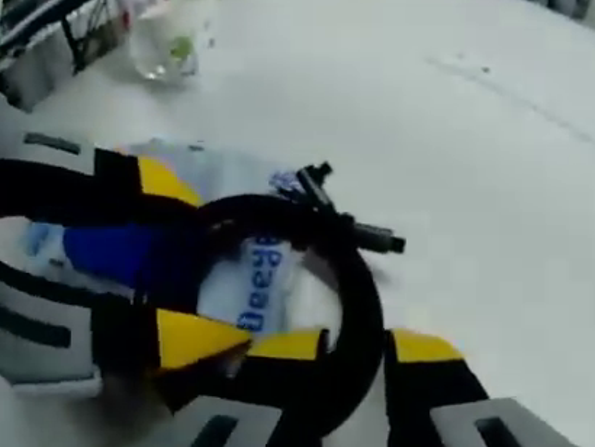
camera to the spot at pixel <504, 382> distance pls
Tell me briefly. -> 3.9 inches, roughly.
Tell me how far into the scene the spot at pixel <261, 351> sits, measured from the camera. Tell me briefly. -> Estimated at 3.6 inches.
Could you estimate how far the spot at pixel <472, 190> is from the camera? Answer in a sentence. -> The depth is 6.3 inches.
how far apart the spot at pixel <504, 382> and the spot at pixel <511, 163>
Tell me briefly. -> Just about 5.6 inches.
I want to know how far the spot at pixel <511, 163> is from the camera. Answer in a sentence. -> I'd say 6.6 inches.
